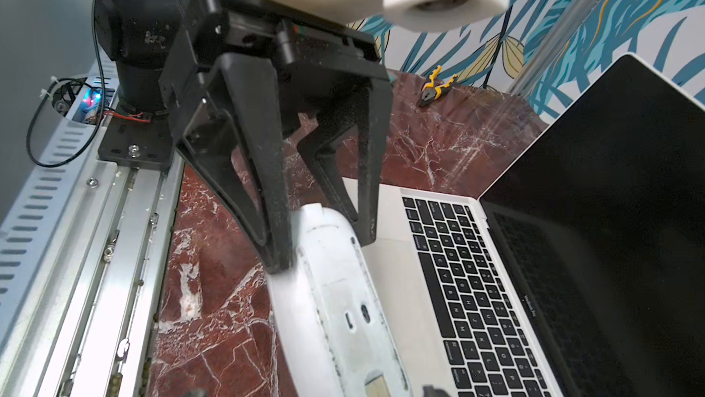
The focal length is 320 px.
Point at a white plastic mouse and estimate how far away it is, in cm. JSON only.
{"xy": [342, 359], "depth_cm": 12.8}
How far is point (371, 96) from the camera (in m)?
0.161
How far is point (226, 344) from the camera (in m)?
0.265
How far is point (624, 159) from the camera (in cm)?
28.7
